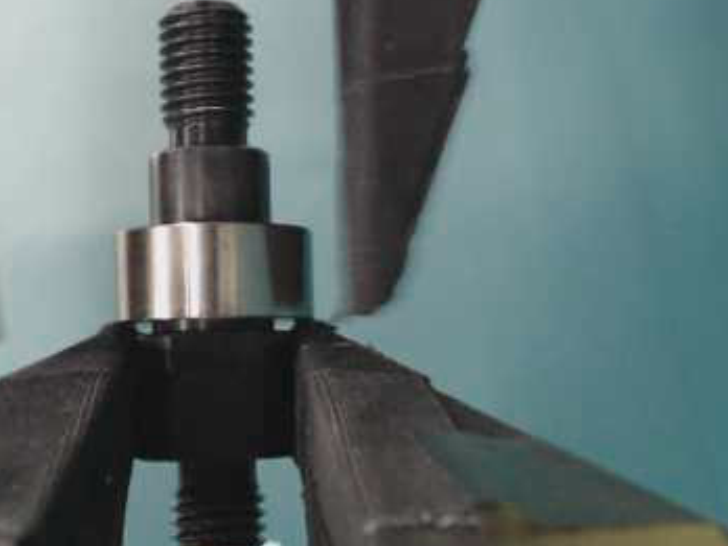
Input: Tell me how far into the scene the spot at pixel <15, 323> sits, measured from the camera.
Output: Its depth is about 32 cm.
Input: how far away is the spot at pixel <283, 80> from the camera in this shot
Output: Around 34 cm.
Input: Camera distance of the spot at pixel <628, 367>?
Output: Its depth is about 31 cm.
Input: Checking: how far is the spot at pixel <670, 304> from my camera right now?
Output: 31 cm.
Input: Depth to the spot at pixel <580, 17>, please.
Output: 35 cm from the camera.
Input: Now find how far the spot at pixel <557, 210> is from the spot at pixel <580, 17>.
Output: Best guess: 6 cm.
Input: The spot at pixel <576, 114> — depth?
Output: The camera is 34 cm from the spot at pixel <576, 114>.
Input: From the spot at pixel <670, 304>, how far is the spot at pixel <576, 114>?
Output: I get 5 cm.
